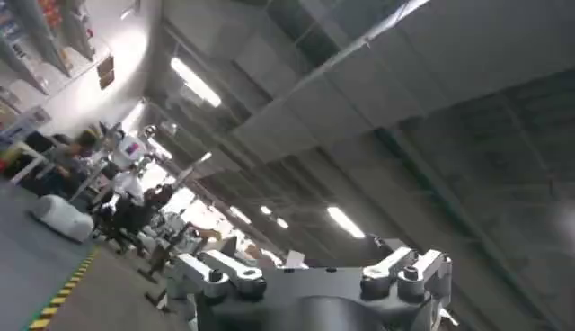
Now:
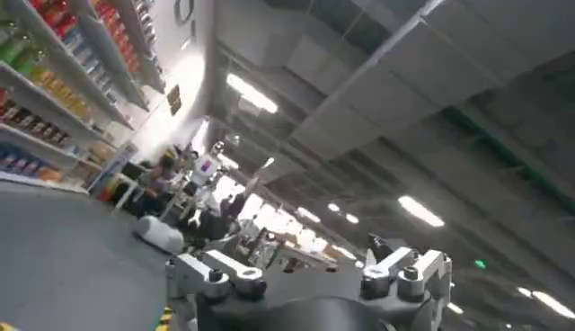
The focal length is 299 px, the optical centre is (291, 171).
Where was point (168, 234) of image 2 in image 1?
[74, 218]
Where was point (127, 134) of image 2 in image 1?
[37, 98]
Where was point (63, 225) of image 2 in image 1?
out of view
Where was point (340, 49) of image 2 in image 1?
[290, 54]
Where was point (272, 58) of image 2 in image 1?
[222, 49]
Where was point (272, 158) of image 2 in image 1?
[210, 153]
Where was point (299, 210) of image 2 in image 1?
[231, 209]
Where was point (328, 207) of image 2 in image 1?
[260, 209]
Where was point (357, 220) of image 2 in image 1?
[286, 225]
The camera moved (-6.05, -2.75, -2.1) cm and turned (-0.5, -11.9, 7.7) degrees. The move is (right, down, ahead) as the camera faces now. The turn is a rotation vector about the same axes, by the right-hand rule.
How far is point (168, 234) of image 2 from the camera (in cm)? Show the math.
In image 1: (74, 218)
Lens distortion: small
Without the rotation = (74, 218) rotated by (0.5, 11.9, -7.7) degrees = (164, 232)
Disparity in x = 164 - 168 = -4 px, too small to triangulate
Depth ≈ 401.6 cm
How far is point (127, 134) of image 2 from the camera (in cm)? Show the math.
In image 1: (37, 98)
Lens distortion: small
Without the rotation = (37, 98) rotated by (0.5, 11.9, -7.7) degrees = (122, 132)
Disparity in x = 122 - 127 = -5 px, too small to triangulate
Depth ≈ 442.0 cm
